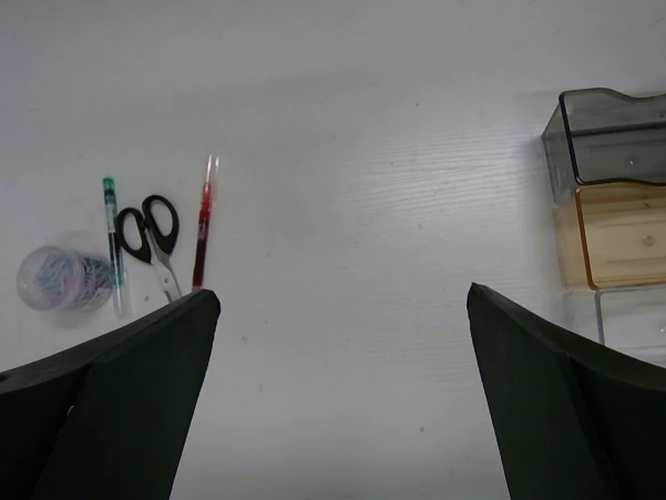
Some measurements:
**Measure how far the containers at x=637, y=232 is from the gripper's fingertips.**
341mm

